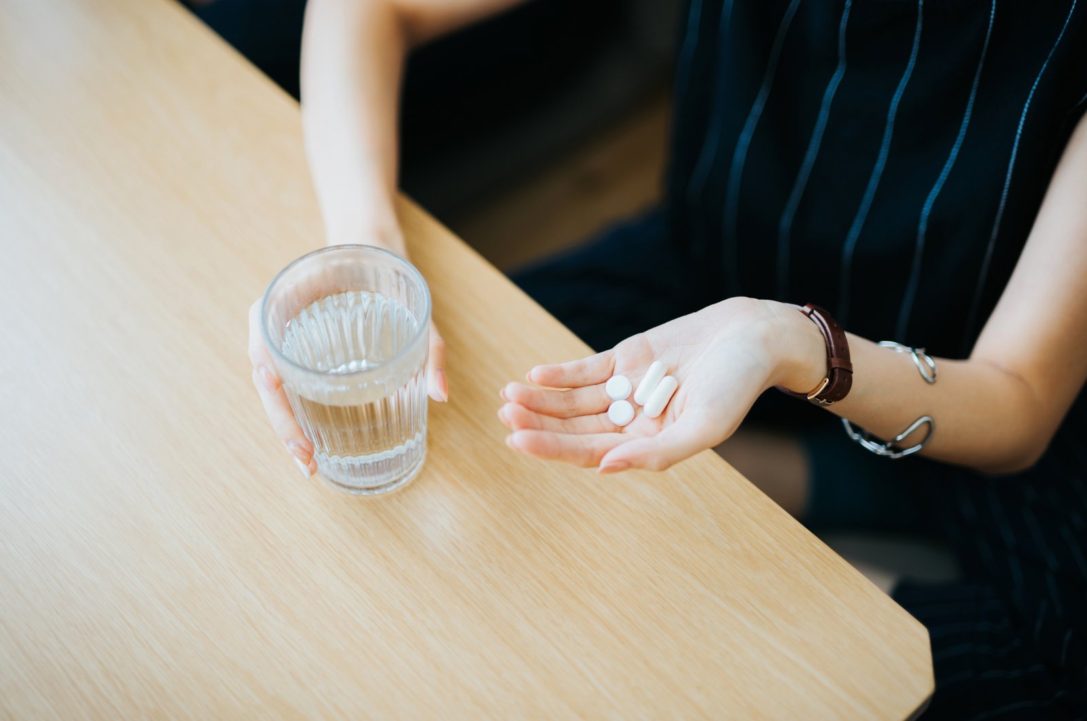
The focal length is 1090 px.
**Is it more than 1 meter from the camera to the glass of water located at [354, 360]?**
nope

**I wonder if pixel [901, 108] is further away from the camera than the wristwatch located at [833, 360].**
yep

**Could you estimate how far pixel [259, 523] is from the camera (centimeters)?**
The camera is 54.4 centimeters from pixel [259, 523].

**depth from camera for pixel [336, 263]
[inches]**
It's roughly 21.4 inches from the lens.

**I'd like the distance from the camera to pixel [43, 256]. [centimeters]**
I'd say 62.6 centimeters.

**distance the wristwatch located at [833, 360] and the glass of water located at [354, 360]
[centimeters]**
Straight line: 25.4 centimeters.

